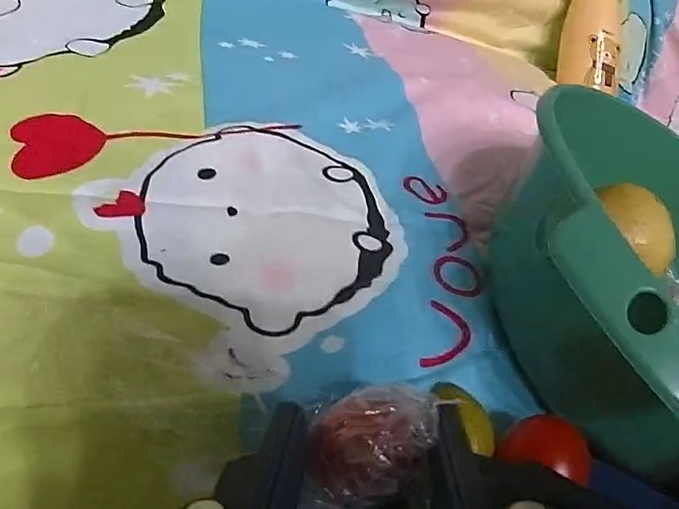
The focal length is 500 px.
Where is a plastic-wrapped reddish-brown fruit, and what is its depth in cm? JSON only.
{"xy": [367, 450], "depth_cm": 11.6}
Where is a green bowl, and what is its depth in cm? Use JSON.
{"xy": [569, 281], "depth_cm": 12.5}
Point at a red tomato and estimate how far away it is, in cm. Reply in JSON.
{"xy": [545, 450], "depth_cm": 13.4}
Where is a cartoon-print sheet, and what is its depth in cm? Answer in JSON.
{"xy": [85, 247], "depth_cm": 14.0}
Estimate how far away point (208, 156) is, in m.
0.188
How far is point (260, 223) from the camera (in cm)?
17.7
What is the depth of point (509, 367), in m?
0.183
